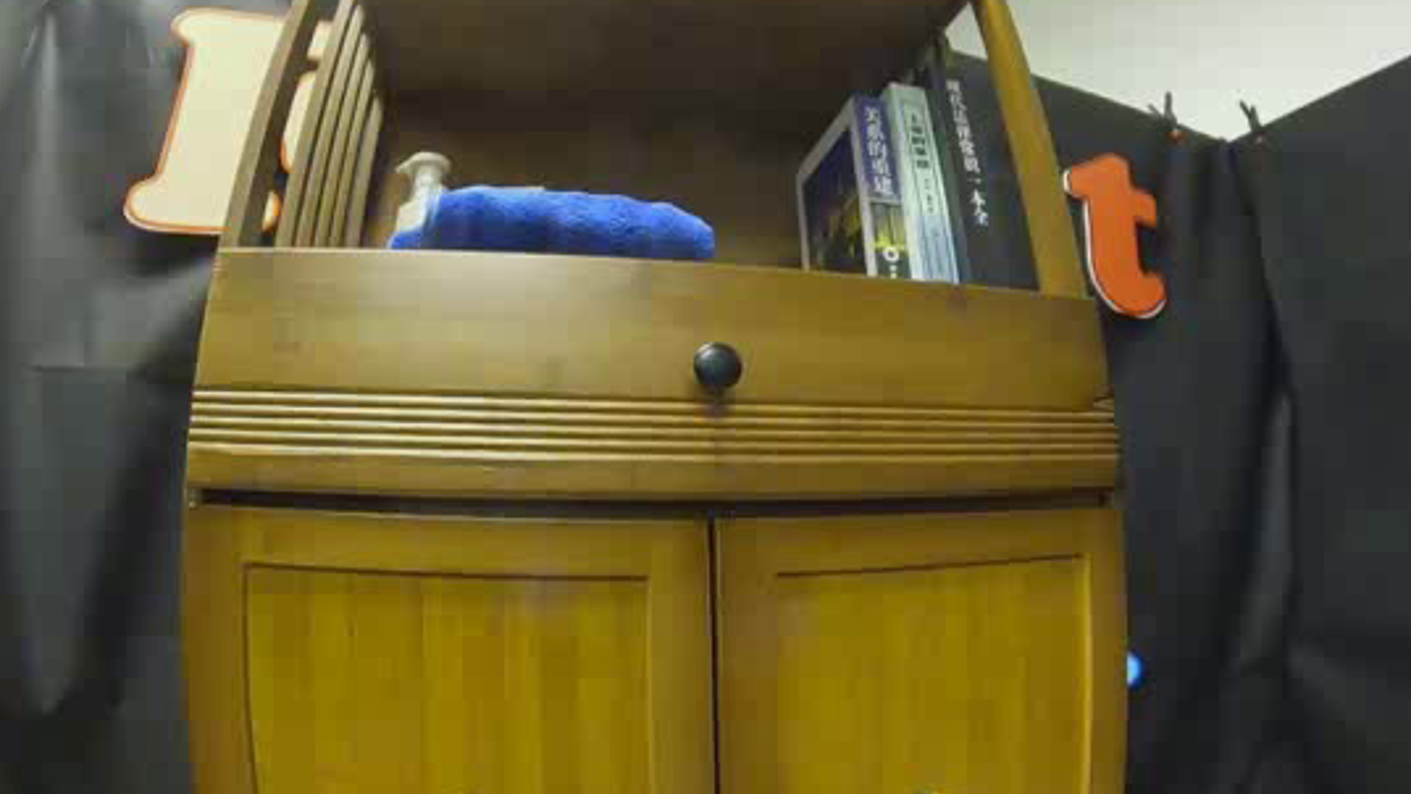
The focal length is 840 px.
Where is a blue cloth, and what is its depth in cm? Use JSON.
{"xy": [490, 216], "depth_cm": 46.3}
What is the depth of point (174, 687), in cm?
65.5
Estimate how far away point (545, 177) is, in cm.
81.5
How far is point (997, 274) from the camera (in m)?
0.606
